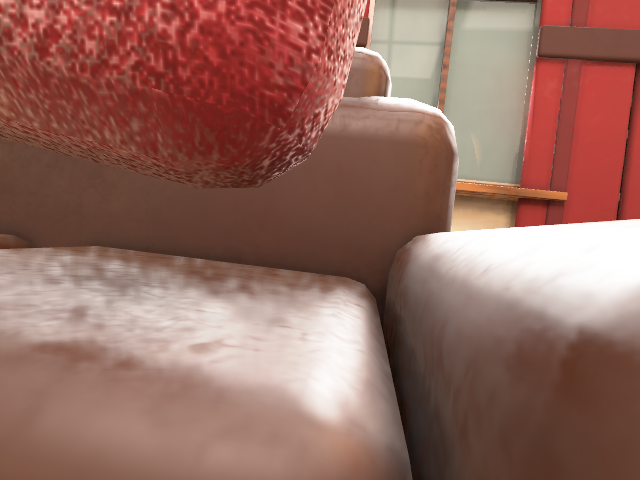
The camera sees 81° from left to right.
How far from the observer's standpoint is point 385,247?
0.68 meters

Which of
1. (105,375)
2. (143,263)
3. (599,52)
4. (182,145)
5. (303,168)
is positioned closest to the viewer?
(105,375)

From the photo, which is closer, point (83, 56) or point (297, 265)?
point (83, 56)

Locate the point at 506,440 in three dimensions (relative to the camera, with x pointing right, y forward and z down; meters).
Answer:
(0.061, 0.122, 0.065)

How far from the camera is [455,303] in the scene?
0.748 feet

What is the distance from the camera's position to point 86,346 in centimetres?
20.2

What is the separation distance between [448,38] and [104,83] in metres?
1.63

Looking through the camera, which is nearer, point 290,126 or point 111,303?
point 290,126

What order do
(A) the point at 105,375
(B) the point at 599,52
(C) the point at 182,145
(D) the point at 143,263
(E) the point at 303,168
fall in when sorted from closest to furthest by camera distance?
(A) the point at 105,375 < (C) the point at 182,145 < (D) the point at 143,263 < (E) the point at 303,168 < (B) the point at 599,52

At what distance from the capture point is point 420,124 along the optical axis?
2.242 feet

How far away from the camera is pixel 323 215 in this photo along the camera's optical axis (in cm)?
68.8

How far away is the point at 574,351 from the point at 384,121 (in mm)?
631

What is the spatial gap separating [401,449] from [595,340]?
0.12 metres

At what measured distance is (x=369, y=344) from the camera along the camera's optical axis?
1.010 ft

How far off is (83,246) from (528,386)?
0.82 meters

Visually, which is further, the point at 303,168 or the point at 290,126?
the point at 303,168

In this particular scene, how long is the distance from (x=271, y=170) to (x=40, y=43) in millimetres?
143

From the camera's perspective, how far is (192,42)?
193 millimetres

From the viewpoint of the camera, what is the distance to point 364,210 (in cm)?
68.0

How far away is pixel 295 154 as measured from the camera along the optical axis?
256 mm

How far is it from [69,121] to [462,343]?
0.26 metres

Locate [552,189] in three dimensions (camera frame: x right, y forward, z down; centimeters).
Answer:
(89.1, 143.2, -19.4)

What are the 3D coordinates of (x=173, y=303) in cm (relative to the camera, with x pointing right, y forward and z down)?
(-12.7, 32.3, 5.5)
